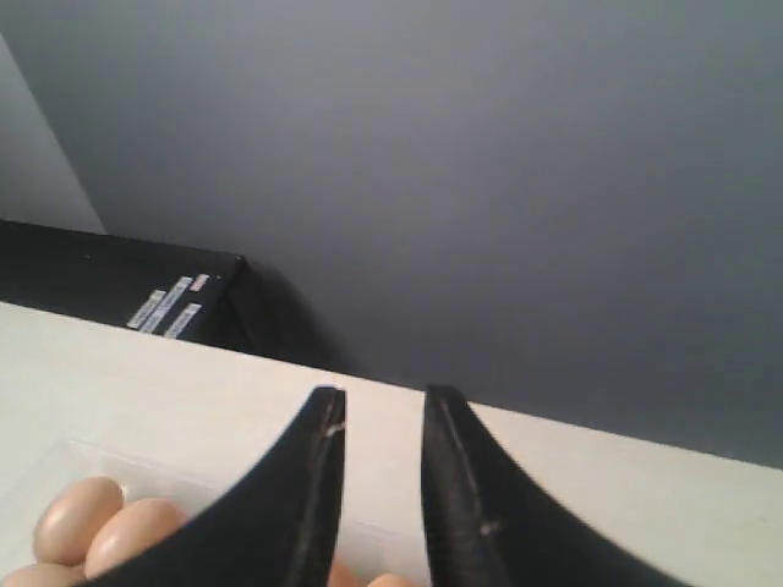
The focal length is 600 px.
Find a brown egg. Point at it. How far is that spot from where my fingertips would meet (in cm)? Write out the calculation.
Where the fingertips would meet: pixel (387, 427), depth ≈ 12.0 cm
Brown egg: pixel (71, 520), depth ≈ 36.1 cm
Forward = object depth - fingertip depth = 36.1 - 12.0 = 24.1 cm
Right of the fingertips ≈ -18.8 cm
Down from the fingertips ≈ 11.8 cm
Distance = √(forward² + right² + down²) = √(24.1² + (-18.8)² + 11.8²) = 32.8 cm
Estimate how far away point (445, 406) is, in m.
0.105
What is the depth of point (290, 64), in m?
0.684
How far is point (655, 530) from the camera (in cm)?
36.3
